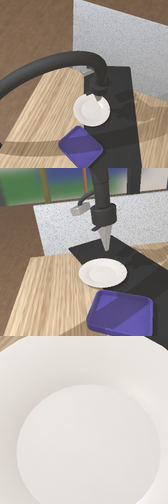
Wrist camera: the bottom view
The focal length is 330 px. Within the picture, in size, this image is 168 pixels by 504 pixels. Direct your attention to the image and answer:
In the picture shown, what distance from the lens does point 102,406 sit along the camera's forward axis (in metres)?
0.214

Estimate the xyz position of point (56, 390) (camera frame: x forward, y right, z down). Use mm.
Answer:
(212, -17, -19)

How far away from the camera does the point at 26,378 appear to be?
205mm

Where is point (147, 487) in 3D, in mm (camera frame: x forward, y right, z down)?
(225, 44, 47)

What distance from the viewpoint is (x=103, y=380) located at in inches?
8.20

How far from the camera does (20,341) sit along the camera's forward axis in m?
0.197

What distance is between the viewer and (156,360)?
0.645 feet

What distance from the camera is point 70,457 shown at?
223mm

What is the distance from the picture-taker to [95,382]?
0.209 metres

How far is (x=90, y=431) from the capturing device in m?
0.218

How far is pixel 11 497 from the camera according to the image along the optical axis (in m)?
0.226
